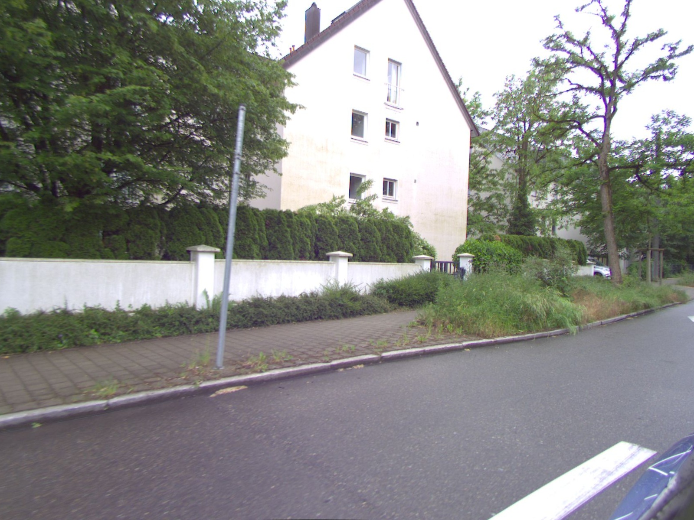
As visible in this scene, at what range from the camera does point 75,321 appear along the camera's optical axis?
20.4 feet

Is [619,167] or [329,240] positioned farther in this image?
[619,167]

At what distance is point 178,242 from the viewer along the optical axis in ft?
27.3

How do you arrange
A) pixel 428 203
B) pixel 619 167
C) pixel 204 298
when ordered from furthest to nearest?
pixel 428 203 > pixel 619 167 > pixel 204 298

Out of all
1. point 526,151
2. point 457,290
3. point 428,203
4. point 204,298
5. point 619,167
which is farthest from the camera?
point 526,151

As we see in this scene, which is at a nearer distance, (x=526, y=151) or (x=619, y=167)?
(x=619, y=167)

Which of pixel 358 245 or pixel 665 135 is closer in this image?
pixel 358 245

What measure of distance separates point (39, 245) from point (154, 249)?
6.00 feet

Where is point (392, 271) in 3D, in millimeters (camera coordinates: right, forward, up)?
(1324, 12894, -328)

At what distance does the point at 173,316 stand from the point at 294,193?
1011 centimetres

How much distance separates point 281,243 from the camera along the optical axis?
10118 mm

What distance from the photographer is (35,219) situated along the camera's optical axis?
666cm

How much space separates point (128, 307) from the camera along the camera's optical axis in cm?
737

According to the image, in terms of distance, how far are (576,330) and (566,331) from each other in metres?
0.21

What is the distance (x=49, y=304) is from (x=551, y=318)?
370 inches

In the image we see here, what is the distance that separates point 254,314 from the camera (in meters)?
8.28

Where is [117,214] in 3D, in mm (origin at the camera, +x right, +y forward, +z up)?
(-4172, 7552, 801)

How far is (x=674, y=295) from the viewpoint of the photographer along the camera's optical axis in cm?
1607

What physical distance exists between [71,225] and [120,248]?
889 mm

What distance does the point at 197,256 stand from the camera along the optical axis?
8.22 metres

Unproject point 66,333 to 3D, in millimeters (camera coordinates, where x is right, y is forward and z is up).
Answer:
(-4123, 6054, -1047)

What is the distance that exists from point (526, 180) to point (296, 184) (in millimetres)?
17837

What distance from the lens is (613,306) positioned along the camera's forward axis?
11.2 m
